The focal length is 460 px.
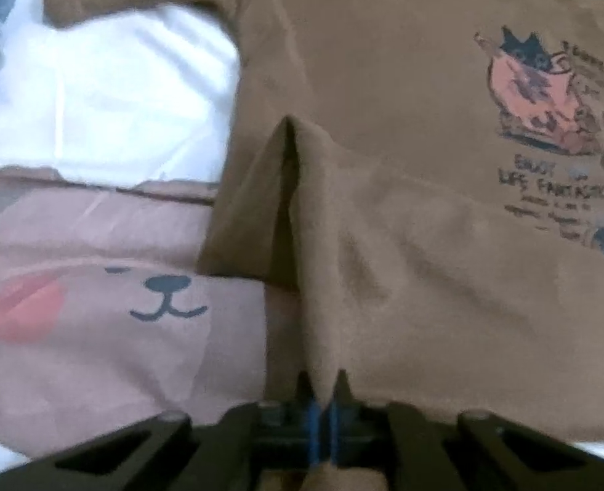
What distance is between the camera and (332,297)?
153mm

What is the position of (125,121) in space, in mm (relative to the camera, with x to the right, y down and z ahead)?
(-82, -59, 196)

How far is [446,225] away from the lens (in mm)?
206

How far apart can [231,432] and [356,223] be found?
0.407ft

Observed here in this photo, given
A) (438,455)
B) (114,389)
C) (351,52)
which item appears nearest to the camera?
(438,455)

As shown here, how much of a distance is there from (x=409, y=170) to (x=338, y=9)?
11.2 centimetres

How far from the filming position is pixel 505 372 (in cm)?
18.8

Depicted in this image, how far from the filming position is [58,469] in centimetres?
6.4

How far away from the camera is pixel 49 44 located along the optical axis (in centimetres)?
19.9

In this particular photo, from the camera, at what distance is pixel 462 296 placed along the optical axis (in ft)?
0.64

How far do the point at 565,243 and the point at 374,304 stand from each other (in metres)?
0.13

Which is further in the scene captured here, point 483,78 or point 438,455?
point 483,78

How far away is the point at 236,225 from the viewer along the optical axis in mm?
178

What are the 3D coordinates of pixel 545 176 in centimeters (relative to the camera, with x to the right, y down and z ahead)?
(14.5, -4.3, 24.4)

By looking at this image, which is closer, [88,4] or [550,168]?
[88,4]

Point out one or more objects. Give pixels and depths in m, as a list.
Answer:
- brown printed cotton T-shirt [414,137]: 0.229 m

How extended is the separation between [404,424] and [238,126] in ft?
0.52

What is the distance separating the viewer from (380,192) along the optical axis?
20.6 centimetres
